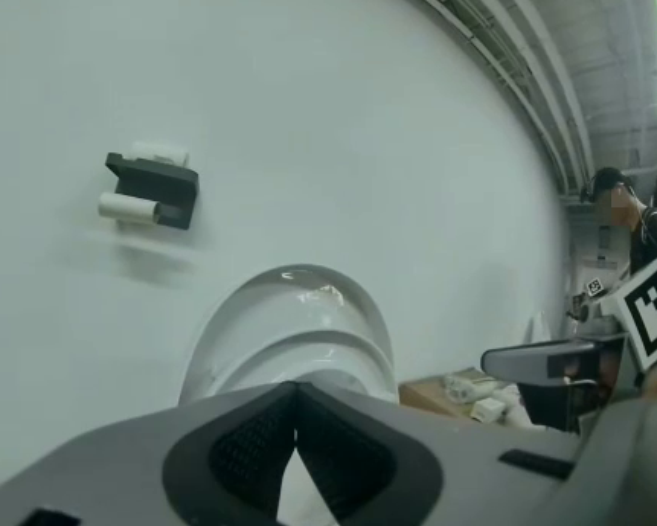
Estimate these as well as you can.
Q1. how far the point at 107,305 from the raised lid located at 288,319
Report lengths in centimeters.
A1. 38.3 cm

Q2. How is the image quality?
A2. Slightly soft, with wide-angle distortion.

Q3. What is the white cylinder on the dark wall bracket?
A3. It looks like a roll of toilet paper on a holder.

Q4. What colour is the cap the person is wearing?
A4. The cap is black.

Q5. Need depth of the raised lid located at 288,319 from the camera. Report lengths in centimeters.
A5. 33.1 cm

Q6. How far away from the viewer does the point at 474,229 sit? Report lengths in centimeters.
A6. 95.1 cm

